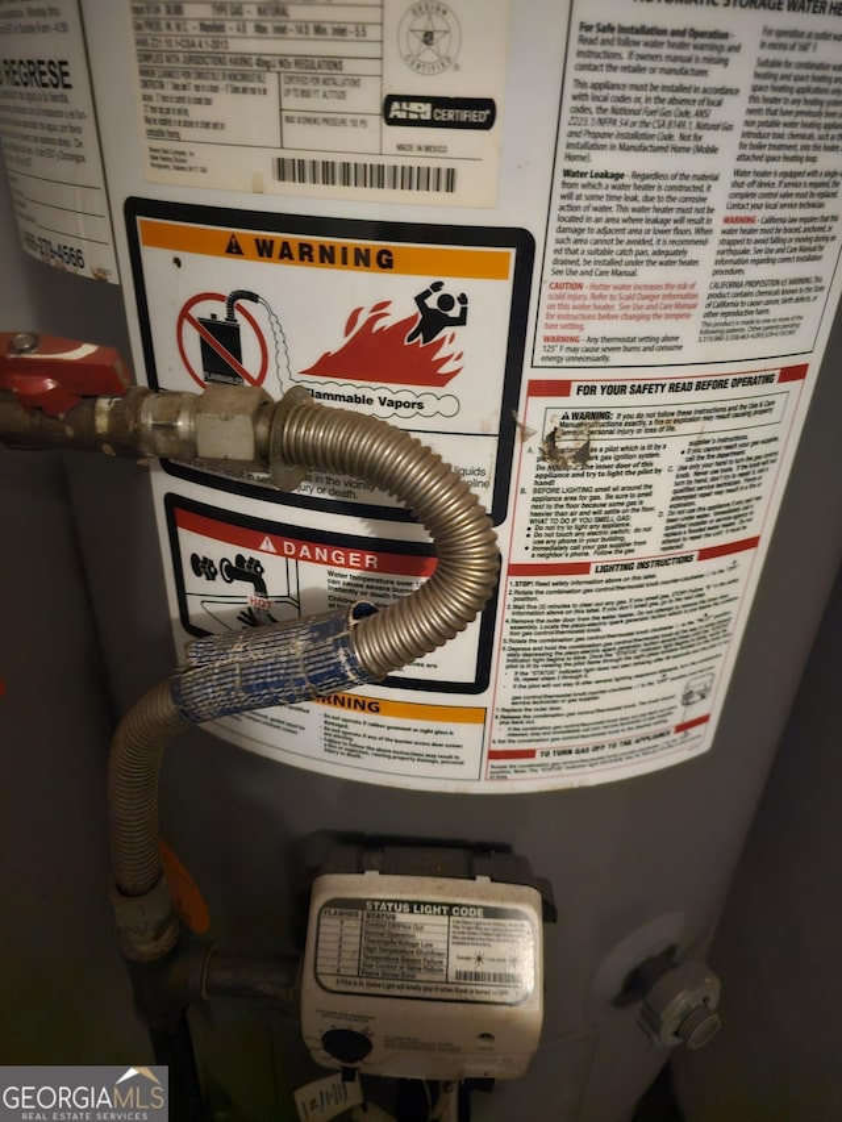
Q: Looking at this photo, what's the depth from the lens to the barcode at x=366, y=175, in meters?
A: 0.354 meters
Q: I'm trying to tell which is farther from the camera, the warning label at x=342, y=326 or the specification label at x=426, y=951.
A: The specification label
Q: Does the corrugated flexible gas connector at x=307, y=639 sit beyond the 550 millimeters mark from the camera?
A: No
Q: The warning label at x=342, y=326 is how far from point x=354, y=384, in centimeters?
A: 2.6 centimeters
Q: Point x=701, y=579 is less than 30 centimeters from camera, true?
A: No
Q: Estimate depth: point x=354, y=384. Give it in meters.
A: 0.393 meters
